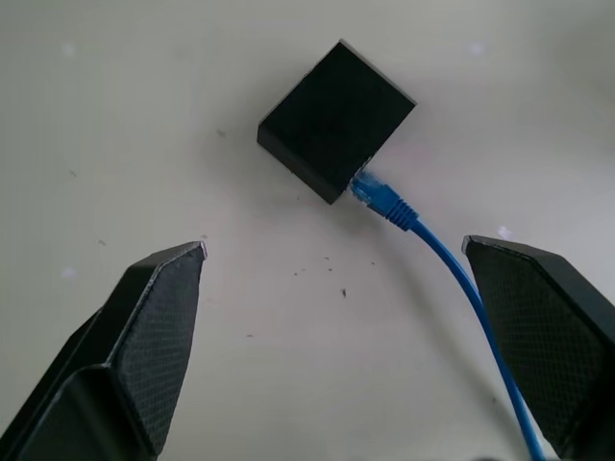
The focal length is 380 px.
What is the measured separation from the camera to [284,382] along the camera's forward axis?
5.75 inches

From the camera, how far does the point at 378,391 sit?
15.3cm

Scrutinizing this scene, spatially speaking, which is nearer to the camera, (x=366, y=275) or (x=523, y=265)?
(x=523, y=265)

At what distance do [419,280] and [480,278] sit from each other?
0.070 metres

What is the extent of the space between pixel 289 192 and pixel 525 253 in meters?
0.102

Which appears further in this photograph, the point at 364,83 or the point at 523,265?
the point at 364,83

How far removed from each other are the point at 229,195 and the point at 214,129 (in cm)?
3.0

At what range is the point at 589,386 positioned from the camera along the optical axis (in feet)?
0.196

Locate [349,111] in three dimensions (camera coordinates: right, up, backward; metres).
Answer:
(0.020, 0.050, -0.158)

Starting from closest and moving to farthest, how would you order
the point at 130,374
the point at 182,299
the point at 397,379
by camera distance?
1. the point at 130,374
2. the point at 182,299
3. the point at 397,379

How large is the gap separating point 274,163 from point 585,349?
0.130 meters

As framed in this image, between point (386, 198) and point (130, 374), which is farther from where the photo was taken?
point (386, 198)

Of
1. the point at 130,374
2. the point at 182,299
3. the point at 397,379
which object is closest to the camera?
the point at 130,374

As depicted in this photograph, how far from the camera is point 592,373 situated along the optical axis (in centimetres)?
5.9

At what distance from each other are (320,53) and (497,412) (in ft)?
0.580

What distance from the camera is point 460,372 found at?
0.158 meters

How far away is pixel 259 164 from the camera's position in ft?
0.541

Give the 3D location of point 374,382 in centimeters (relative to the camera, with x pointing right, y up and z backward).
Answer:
(2.9, -6.2, -15.3)

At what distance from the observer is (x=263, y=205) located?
162 millimetres

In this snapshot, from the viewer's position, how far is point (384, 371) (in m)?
0.155

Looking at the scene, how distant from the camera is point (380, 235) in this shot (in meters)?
0.166

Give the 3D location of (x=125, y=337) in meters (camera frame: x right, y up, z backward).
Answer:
(-0.029, -0.017, -0.061)
